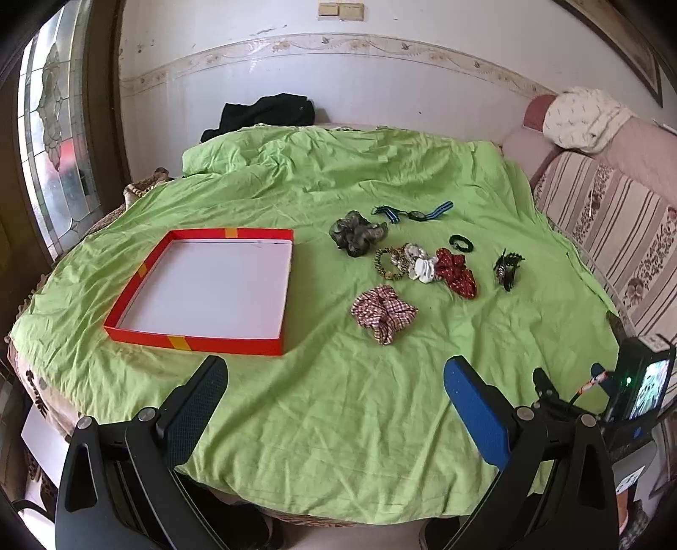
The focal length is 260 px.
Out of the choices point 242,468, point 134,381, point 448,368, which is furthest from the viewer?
point 134,381

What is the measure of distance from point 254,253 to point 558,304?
1.922 feet

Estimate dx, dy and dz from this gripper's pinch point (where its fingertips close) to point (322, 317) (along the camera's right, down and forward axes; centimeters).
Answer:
(-1.8, 1.1, 21.2)

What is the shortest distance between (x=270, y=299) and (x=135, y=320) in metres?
0.21

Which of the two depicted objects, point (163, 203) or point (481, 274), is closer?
point (481, 274)

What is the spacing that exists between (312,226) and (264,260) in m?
0.15

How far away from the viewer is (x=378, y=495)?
17.5cm

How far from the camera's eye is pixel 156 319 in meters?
0.30

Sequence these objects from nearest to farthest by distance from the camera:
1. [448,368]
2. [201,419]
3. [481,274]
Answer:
[201,419], [448,368], [481,274]

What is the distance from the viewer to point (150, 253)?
0.38 m

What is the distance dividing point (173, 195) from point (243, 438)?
2.218 ft

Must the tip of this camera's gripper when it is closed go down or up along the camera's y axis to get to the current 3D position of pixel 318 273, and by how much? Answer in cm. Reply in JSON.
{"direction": "up", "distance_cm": 5.0}

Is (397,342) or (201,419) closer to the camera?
(201,419)

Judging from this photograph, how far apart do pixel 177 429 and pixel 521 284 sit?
541mm

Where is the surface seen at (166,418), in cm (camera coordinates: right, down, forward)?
(-5.3, 4.2, 6.0)

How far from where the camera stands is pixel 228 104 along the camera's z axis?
0.72 m

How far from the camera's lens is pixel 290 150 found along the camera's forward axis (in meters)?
0.67

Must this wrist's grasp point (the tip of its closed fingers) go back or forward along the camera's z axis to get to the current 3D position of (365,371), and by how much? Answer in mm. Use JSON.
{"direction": "forward", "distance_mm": 146}

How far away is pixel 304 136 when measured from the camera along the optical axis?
2.226 feet

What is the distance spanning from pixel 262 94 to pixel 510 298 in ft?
3.48

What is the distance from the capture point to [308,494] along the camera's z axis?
0.583 feet

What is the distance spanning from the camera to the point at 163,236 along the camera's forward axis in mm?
422

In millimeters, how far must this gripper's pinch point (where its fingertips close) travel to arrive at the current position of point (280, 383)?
154

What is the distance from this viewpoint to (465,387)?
3.35 inches

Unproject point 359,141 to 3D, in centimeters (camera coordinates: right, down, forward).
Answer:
(6.5, -40.0, 66.1)

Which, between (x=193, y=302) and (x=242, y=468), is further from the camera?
(x=193, y=302)

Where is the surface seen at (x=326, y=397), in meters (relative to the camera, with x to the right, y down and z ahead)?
(-0.010, 0.118, 0.249)
